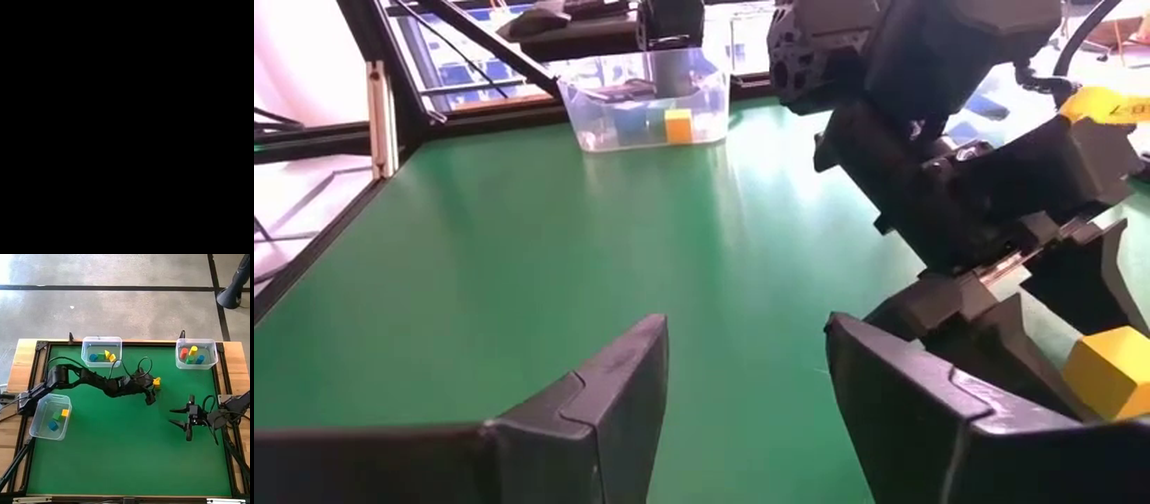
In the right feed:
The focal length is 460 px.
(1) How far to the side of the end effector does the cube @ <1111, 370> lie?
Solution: 178 mm right
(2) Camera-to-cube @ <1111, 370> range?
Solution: 214 mm
